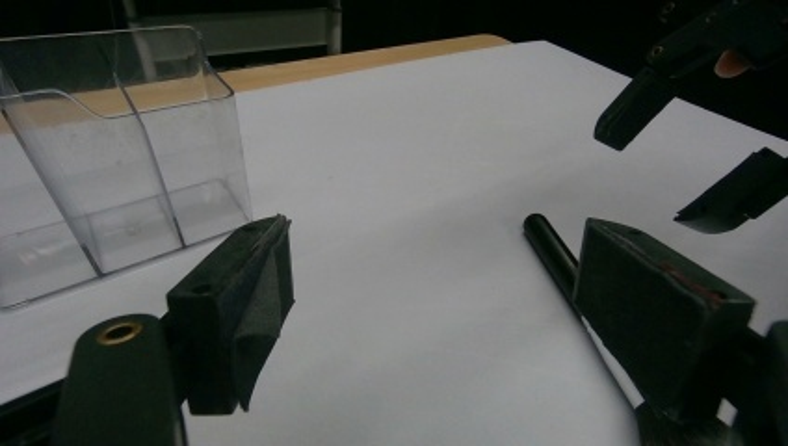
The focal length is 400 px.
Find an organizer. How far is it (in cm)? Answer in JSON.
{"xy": [123, 188], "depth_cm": 18.6}
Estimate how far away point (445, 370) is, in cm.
19.1
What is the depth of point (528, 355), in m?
0.20
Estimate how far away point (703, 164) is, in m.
0.38
